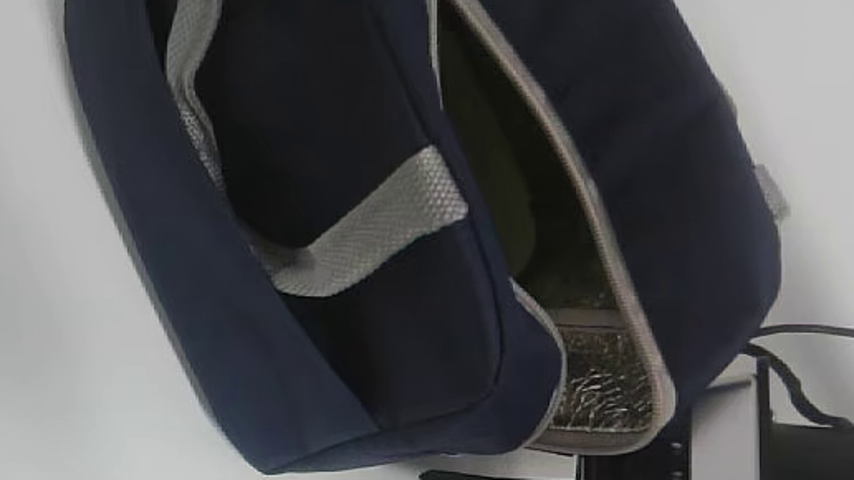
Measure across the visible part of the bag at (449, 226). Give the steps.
Actual size ≈ 26.1 cm
Edge pixels: (119, 226), (777, 226)
Size in the image = 777 − 119 = 658 px
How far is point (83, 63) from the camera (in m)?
0.344
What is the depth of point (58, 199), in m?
0.361
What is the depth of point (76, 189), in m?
0.364
